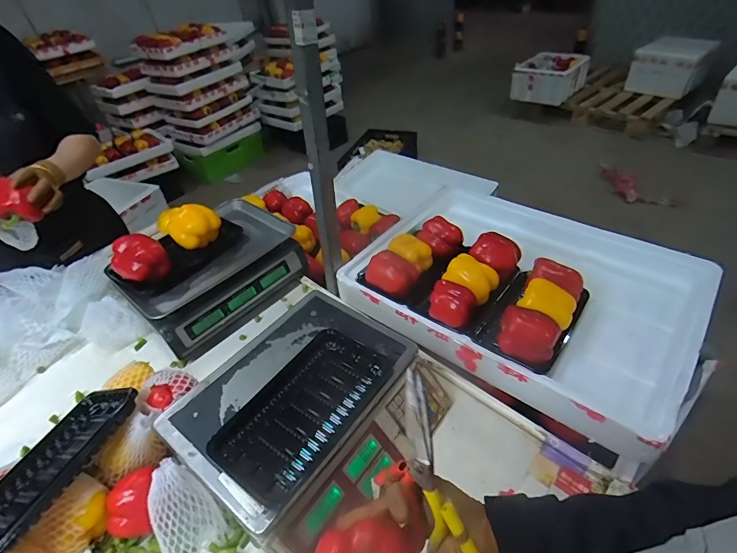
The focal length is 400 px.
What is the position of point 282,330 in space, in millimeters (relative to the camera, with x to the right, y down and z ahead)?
(-144, 89, 668)

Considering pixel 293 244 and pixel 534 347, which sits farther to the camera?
pixel 293 244

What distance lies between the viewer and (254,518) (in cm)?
45.8

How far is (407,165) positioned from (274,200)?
2.197 ft

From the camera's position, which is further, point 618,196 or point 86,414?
point 618,196

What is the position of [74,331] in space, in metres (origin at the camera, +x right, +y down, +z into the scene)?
(-0.593, 0.111, 0.807)

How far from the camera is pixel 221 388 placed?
58.7 centimetres

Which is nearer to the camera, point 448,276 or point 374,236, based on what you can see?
point 448,276

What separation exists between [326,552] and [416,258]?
56.4 cm

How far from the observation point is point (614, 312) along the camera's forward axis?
0.743m

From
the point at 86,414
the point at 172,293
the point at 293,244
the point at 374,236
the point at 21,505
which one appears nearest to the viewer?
the point at 21,505

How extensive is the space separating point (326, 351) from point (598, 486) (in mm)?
420

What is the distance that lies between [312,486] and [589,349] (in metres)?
0.507

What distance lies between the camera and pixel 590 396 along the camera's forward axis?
0.583 metres

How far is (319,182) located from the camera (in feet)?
2.265

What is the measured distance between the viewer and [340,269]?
0.812 m

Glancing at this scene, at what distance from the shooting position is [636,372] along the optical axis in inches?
25.34

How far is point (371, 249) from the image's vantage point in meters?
0.861

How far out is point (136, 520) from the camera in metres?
0.510

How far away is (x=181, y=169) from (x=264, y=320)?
2169 mm

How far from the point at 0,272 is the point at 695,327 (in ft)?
4.438

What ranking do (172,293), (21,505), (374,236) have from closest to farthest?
(21,505) < (172,293) < (374,236)

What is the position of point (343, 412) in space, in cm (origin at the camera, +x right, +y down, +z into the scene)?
(-3.4, 18.7, 54.9)
